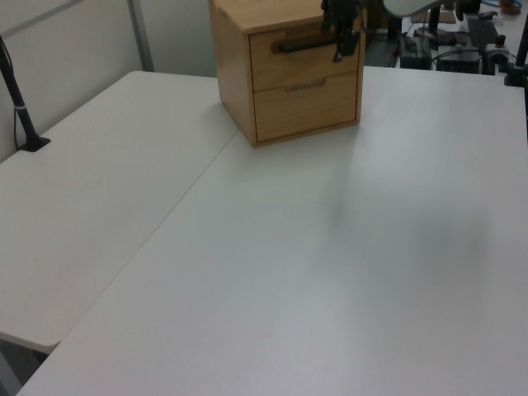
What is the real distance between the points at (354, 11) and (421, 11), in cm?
17.6
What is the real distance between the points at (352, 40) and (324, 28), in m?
0.138
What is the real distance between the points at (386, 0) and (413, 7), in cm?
4.8
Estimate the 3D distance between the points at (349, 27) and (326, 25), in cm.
11.9
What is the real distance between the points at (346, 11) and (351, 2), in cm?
2.4
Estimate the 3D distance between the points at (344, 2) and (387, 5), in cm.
15.2
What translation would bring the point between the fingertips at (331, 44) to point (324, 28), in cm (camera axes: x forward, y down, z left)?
0.8, -4.1, 1.4
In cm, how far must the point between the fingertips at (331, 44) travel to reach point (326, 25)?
4.6
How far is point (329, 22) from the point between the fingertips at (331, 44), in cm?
5.0
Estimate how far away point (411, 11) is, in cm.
88.3
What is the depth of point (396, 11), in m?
0.888
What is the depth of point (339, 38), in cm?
109.5
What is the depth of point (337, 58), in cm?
113.3
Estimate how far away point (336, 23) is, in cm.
108.0
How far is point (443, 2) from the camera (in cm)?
86.7
